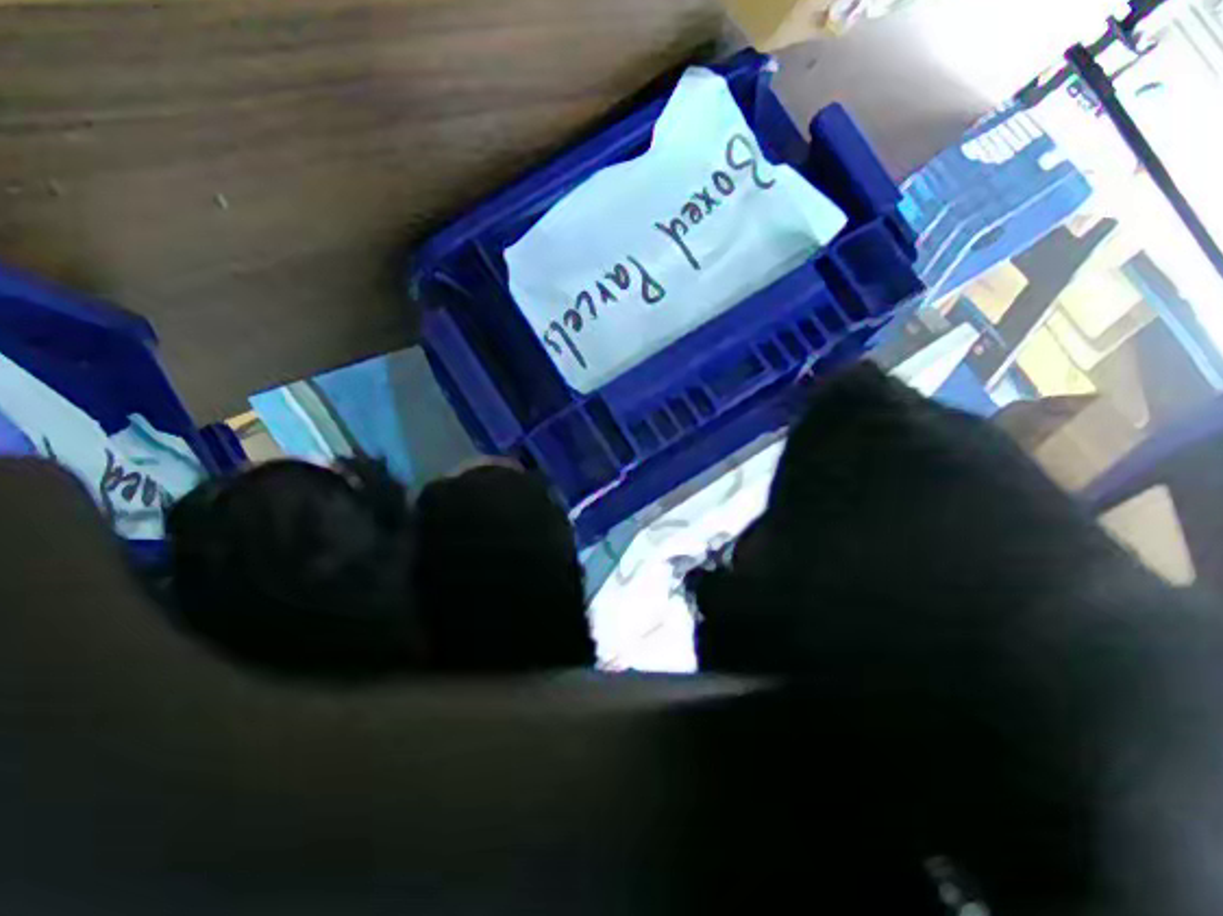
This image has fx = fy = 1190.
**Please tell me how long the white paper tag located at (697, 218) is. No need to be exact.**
12 centimetres

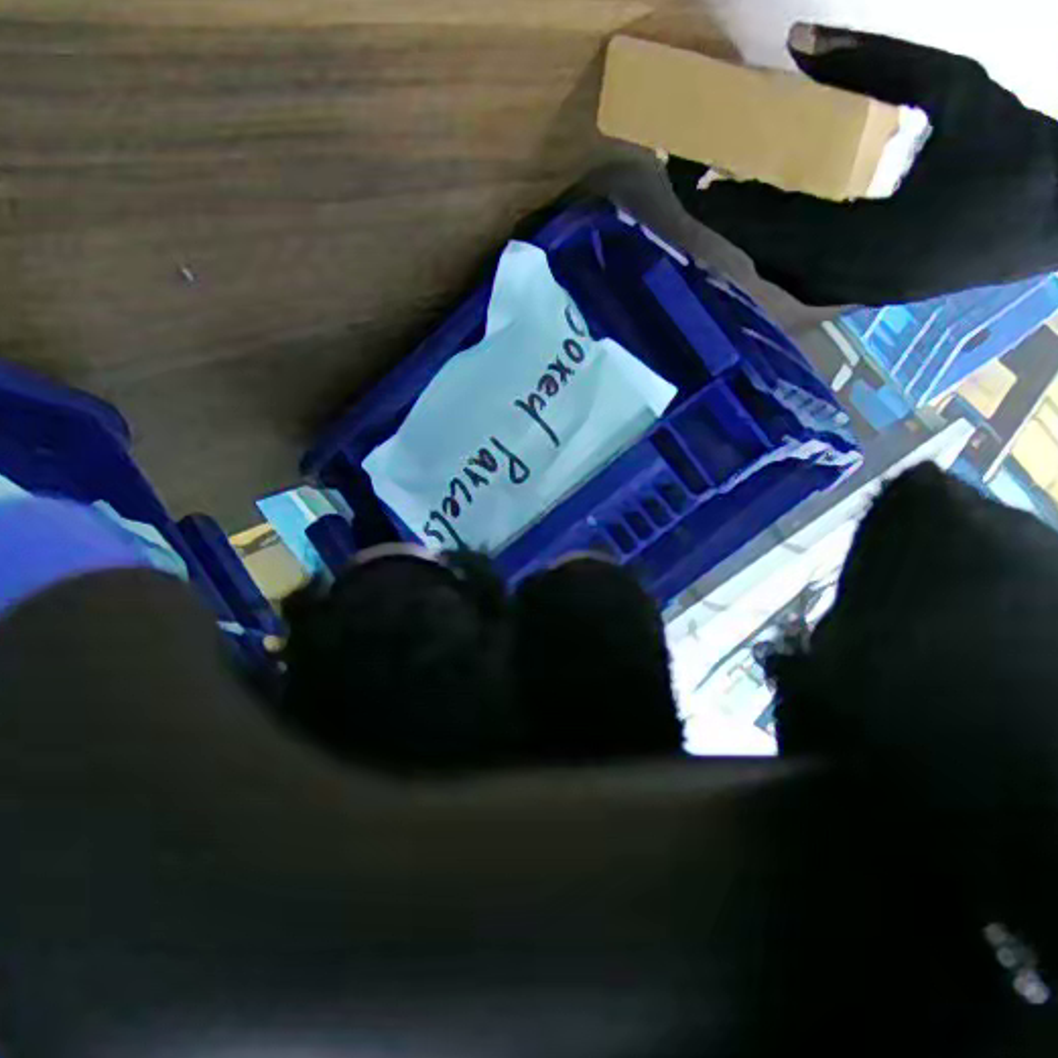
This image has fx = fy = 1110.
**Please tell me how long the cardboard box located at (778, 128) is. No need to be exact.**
12 centimetres

